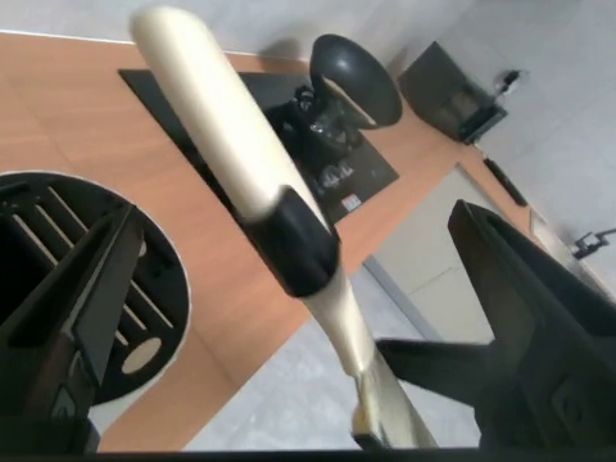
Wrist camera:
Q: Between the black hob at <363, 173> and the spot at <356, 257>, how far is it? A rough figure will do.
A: approx. 29cm
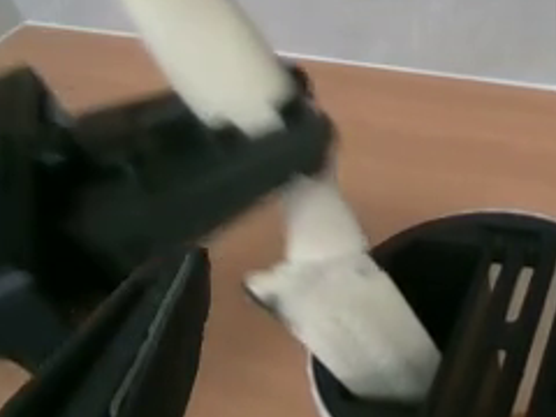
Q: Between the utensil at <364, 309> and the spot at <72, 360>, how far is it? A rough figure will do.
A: approx. 19cm
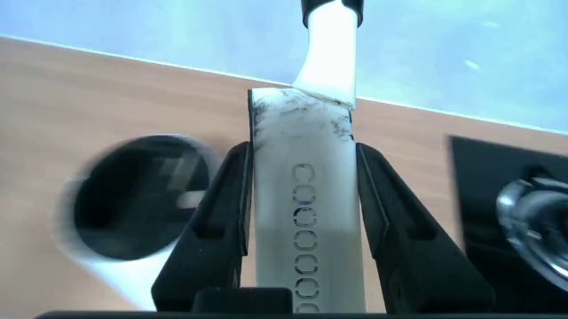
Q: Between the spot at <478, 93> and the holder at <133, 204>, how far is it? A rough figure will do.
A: approx. 64cm
